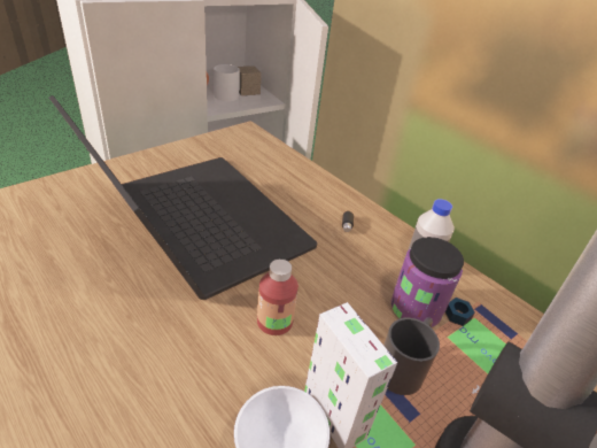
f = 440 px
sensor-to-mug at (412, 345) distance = 63 cm
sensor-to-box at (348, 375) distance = 46 cm
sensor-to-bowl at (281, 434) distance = 54 cm
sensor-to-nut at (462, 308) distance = 72 cm
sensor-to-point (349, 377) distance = 46 cm
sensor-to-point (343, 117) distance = 131 cm
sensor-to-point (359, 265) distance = 79 cm
